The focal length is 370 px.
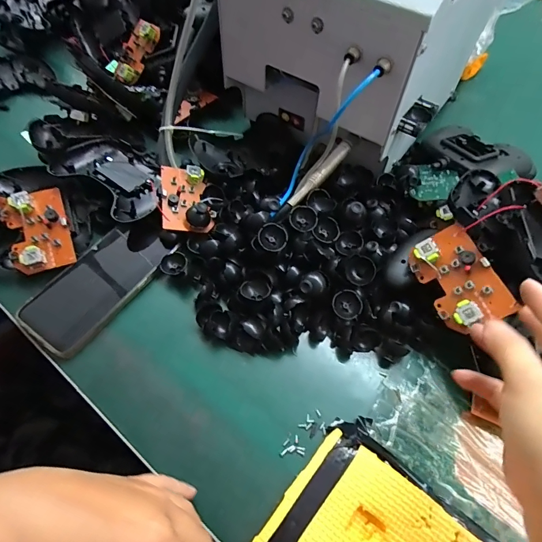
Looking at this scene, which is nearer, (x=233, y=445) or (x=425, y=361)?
(x=233, y=445)

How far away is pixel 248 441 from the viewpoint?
0.31 m

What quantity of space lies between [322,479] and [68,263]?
12.63 inches

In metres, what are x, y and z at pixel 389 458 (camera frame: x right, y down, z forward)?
(0.098, 0.156, 0.305)

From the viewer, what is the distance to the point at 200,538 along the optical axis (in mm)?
220

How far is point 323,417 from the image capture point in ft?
1.06

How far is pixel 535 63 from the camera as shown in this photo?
2.131ft

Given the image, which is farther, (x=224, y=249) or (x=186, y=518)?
(x=224, y=249)

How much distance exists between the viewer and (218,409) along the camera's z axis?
323mm

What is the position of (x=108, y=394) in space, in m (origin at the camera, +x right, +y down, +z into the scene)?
(-0.144, 0.109, 0.325)

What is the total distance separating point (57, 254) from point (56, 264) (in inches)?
0.42

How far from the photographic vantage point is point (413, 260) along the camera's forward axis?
34.5 centimetres

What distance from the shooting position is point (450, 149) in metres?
0.46

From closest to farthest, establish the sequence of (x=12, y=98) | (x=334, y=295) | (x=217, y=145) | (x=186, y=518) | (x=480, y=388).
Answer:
(x=186, y=518)
(x=480, y=388)
(x=334, y=295)
(x=217, y=145)
(x=12, y=98)

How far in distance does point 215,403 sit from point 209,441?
0.101ft

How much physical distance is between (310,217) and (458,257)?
142mm

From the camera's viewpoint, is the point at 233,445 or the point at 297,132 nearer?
the point at 233,445

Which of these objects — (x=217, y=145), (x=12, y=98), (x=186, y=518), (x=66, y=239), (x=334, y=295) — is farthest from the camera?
(x=12, y=98)

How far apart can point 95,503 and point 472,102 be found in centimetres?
68.3

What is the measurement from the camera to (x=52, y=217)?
395 millimetres

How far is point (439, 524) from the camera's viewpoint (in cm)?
26.9

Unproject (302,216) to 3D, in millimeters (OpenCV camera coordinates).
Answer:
(32, -55, 374)

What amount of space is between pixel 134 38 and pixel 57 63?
0.629 feet
